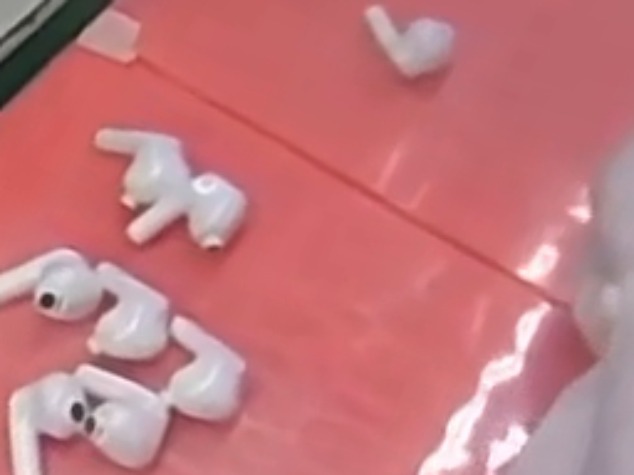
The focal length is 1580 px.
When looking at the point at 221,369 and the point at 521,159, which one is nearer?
the point at 221,369

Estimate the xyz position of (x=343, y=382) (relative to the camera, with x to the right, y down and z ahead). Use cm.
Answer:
(0.6, 3.6, 40.2)

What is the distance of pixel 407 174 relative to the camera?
437 millimetres

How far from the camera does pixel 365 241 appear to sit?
0.423m

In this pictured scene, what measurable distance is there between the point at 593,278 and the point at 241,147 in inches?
4.63

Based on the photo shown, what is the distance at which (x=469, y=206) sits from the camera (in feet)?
1.426

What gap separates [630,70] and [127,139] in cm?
15.1

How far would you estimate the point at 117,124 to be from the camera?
0.437 m

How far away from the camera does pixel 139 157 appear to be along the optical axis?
0.422 m

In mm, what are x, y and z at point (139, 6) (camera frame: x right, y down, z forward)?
(-53, -69, 465)

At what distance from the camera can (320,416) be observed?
397 mm

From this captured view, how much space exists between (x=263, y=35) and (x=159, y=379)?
121 millimetres

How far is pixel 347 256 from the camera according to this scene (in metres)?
0.420

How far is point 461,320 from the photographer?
0.410 meters

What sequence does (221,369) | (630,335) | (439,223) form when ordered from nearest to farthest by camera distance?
(630,335) → (221,369) → (439,223)

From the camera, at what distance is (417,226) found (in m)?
0.427

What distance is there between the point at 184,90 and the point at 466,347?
11.2cm

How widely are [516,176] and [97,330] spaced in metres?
0.127

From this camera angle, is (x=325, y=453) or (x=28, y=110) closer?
(x=325, y=453)

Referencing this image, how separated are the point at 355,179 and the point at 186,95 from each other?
55mm

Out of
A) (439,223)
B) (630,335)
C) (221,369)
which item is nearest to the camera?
(630,335)

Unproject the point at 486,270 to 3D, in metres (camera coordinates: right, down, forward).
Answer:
(0.045, 0.009, 0.419)

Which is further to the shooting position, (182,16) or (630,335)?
(182,16)
